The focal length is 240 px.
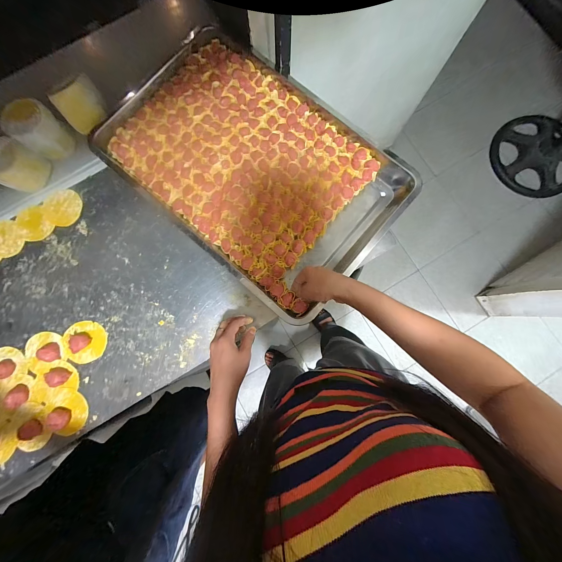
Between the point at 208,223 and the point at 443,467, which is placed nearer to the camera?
the point at 443,467

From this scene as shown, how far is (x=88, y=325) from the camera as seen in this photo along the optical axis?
0.487 metres

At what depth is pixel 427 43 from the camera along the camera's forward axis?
0.778 m

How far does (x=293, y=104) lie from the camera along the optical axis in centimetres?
50.4

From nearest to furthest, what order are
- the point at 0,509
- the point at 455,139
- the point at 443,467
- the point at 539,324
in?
the point at 443,467, the point at 0,509, the point at 539,324, the point at 455,139

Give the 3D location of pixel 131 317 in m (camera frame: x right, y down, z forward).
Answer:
(-0.308, 0.075, 0.490)

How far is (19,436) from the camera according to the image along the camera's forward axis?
1.495 ft

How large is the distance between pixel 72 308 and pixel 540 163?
7.131 ft

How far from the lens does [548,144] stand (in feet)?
4.221

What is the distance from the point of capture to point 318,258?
49.4 cm

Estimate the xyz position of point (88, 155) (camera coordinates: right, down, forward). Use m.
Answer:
(-0.430, -0.280, 0.532)

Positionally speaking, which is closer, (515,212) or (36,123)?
(36,123)

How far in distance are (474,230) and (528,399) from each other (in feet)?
4.713

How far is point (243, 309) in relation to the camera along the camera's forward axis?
490mm

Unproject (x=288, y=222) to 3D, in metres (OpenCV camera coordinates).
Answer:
(0.014, -0.119, 0.478)

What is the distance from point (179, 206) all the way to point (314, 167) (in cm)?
28.9

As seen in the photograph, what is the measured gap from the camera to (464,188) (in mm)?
1398

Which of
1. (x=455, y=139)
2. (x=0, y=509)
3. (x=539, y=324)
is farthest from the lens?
(x=455, y=139)

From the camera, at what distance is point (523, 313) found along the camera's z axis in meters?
1.039

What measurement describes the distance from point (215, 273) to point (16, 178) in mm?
451

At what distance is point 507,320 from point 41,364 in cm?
190.3

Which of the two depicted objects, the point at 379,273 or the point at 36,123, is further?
the point at 379,273

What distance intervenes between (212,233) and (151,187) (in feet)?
0.525
